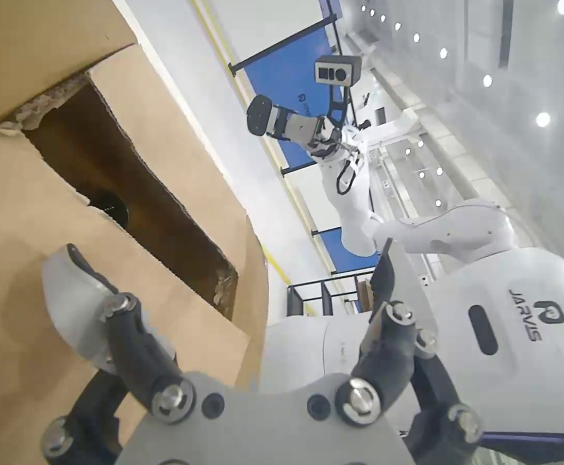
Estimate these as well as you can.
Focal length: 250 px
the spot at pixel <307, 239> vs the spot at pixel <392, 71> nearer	The spot at pixel <307, 239>
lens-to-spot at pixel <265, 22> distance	2.32 m
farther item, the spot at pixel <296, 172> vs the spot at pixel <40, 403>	The spot at pixel <296, 172>
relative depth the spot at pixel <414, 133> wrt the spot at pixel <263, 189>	2.69 m
